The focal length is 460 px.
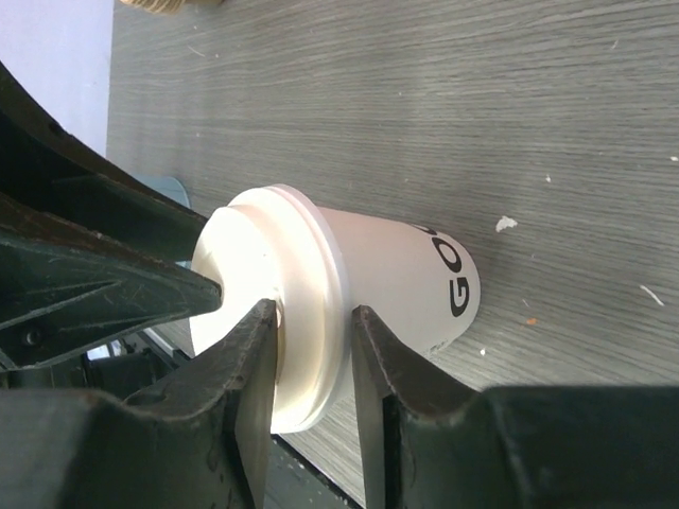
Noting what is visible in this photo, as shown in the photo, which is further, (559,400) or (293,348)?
(293,348)

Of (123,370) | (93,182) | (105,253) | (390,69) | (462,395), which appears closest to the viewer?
(462,395)

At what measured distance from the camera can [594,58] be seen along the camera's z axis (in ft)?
0.622

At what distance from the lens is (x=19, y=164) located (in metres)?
0.171

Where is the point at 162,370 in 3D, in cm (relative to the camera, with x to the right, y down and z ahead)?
(-18.6, 12.3, 47.5)

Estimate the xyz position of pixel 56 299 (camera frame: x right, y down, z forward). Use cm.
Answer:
(-10.0, 1.6, 15.8)

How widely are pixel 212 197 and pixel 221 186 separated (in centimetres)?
1.9

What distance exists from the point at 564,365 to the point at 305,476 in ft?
0.683

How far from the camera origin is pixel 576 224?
0.642 ft

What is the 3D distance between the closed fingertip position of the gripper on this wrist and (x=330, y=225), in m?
0.032

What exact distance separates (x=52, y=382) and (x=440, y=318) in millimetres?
369

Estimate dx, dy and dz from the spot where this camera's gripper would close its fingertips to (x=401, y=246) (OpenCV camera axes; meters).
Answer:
(0.033, -0.023, 0.036)

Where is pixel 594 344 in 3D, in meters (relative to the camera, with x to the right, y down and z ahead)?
(0.105, 0.037, 0.191)

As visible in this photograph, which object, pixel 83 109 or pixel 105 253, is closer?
pixel 105 253

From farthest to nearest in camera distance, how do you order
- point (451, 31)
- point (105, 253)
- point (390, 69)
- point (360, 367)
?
point (390, 69)
point (451, 31)
point (105, 253)
point (360, 367)

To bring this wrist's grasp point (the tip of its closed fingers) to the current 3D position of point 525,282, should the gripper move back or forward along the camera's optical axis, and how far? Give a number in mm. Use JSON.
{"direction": "forward", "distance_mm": 63}

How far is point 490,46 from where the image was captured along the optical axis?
0.728 ft

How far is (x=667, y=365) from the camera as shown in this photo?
0.173m

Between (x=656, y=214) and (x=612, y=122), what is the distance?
0.132 feet

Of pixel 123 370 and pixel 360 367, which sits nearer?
pixel 360 367

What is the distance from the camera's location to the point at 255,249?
0.151m

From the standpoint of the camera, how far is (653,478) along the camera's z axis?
31 millimetres

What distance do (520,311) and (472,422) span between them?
0.608 feet

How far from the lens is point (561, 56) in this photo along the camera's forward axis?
199 mm

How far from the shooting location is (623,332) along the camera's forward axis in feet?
0.603

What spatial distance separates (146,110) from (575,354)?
501 mm

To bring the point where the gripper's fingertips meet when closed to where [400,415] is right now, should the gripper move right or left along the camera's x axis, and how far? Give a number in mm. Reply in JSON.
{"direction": "right", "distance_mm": 18}
